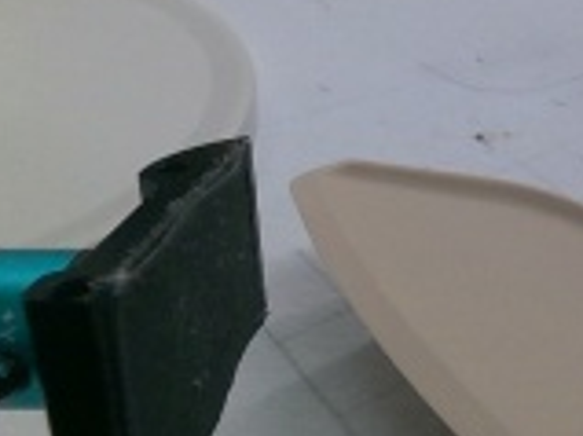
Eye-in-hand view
Q: How much further away from here is pixel (x=185, y=64) than pixel (x=155, y=181)? (Unit: millimetres)
A: 175
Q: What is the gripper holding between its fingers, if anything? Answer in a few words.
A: Nothing that can be seen
Q: Estimate how far from the lens the spot near (x=555, y=331) is. (Unit: millimetres)
A: 160
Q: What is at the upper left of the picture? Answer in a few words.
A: A pale object with a rounded edge
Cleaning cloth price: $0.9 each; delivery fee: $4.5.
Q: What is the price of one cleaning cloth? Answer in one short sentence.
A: One cleaning cloth costs $0.9.
Q: Measure how far pixel (x=185, y=64) and the spot near (x=555, y=331) are from each other. (Unit: millimetres)
A: 156
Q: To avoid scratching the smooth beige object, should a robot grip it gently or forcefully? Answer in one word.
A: Gently
